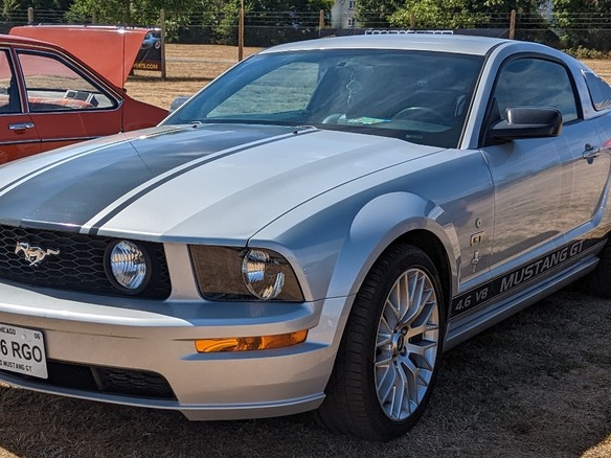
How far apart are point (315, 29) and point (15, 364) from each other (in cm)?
3052

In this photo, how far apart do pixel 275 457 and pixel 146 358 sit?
0.67 metres

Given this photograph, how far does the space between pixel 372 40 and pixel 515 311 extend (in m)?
1.51

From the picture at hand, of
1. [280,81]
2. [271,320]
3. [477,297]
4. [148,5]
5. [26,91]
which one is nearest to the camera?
[271,320]

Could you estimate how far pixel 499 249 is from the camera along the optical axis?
147 inches

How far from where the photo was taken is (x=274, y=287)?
2682 mm

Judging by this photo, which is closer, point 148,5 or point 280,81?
point 280,81

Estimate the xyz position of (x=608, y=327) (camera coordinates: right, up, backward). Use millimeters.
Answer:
(1573, -514, -4652)

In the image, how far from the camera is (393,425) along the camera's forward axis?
10.1 feet

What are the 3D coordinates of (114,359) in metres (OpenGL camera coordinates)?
(-0.57, -0.39, -2.62)

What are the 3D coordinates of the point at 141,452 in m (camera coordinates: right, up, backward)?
(-0.55, -0.76, -2.99)

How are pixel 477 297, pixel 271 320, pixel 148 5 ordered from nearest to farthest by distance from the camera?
pixel 271 320 < pixel 477 297 < pixel 148 5

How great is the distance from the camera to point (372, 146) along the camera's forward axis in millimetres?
3535

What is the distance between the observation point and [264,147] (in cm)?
346

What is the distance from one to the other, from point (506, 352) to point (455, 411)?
0.82 m

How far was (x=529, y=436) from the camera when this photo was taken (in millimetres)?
3266

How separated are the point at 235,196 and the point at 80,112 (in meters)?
3.53

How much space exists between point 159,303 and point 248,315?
0.27m

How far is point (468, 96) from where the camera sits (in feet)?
12.7

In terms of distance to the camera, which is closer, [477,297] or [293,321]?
[293,321]

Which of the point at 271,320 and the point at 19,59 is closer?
the point at 271,320

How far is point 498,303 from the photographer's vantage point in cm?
391

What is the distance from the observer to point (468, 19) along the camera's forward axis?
1273 inches
